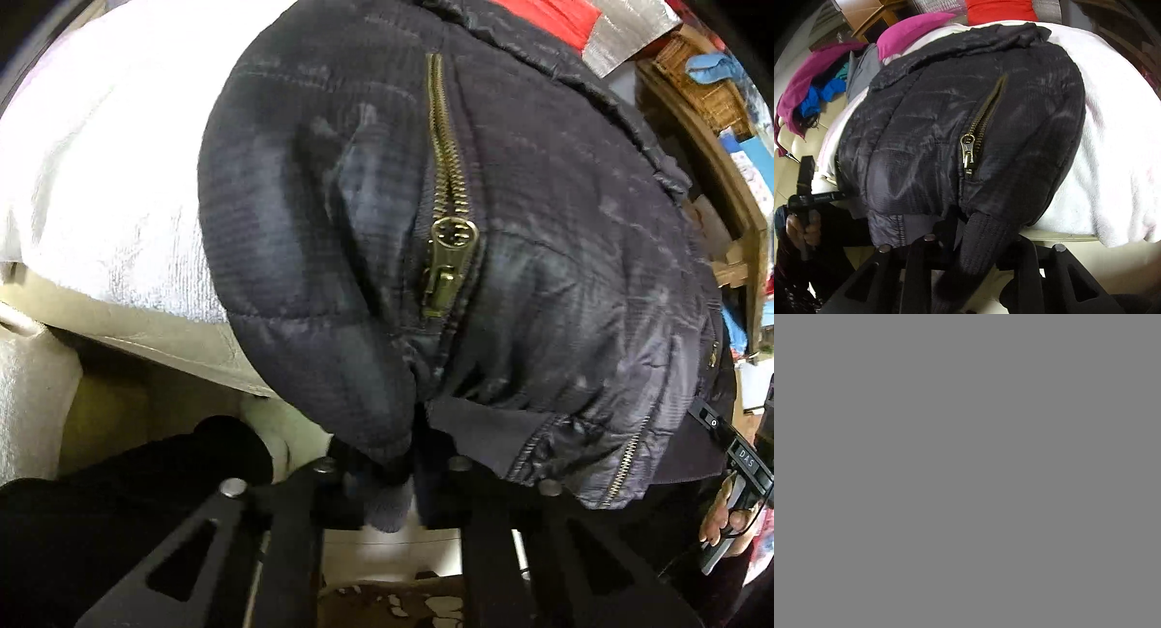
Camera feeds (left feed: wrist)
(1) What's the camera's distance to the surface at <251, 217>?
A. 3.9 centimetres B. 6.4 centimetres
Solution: B
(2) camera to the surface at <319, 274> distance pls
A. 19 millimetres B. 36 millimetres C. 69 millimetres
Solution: C
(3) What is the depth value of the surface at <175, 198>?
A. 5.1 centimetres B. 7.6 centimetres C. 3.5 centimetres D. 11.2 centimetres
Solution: B
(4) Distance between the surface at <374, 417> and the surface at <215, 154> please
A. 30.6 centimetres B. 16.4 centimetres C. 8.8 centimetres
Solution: C
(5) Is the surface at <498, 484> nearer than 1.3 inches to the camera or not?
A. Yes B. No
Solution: B
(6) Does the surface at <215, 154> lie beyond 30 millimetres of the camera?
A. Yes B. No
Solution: A
